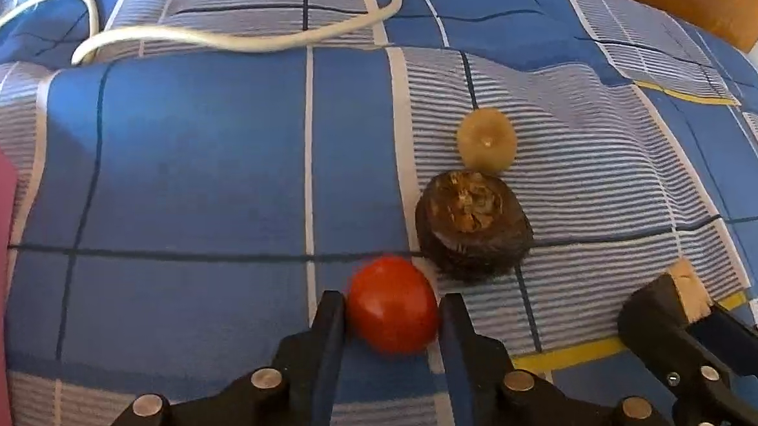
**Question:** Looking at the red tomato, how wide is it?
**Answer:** The real-world width of the red tomato is close to 1.1 inches.

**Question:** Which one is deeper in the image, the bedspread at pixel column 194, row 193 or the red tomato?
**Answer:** In terms of distance to the camera, between the red tomato and the bedspread the larger belongs to the bedspread.

